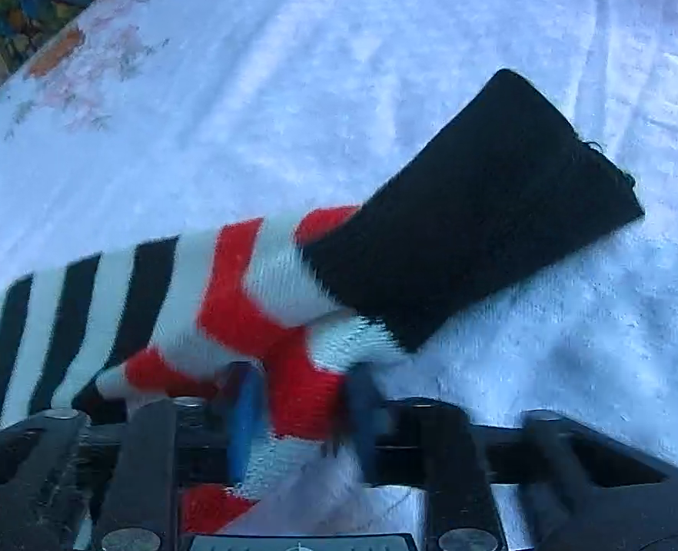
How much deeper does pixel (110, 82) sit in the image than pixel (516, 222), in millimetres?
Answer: 169 millimeters
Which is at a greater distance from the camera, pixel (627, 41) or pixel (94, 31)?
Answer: Pixel (94, 31)
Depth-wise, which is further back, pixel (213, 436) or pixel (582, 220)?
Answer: Pixel (582, 220)
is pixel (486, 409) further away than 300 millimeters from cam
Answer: No
